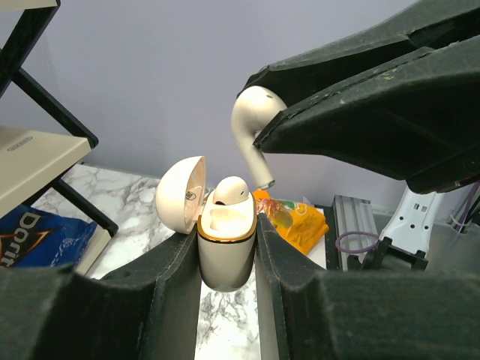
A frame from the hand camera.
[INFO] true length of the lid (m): 0.03
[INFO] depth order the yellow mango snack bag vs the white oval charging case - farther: yellow mango snack bag
